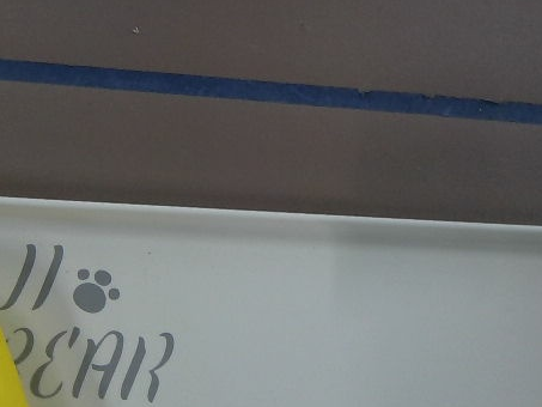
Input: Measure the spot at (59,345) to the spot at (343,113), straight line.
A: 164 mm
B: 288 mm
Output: A
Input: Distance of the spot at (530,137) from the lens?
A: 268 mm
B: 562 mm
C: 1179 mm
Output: A
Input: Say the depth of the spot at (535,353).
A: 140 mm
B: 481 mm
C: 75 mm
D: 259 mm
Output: D
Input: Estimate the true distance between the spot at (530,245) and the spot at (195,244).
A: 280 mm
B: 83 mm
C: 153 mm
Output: C
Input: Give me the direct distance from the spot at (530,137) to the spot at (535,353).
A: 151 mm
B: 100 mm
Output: B
